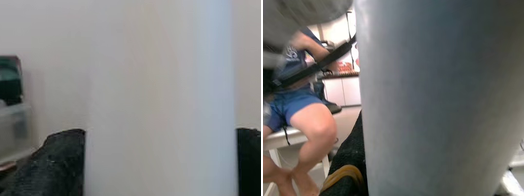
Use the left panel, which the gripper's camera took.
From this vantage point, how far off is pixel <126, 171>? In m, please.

0.074 metres

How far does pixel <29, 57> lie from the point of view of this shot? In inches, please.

36.8 inches

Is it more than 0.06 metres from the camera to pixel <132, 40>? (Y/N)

Y

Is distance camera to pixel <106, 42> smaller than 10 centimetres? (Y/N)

Y

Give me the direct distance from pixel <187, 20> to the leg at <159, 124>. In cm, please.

2.1 centimetres

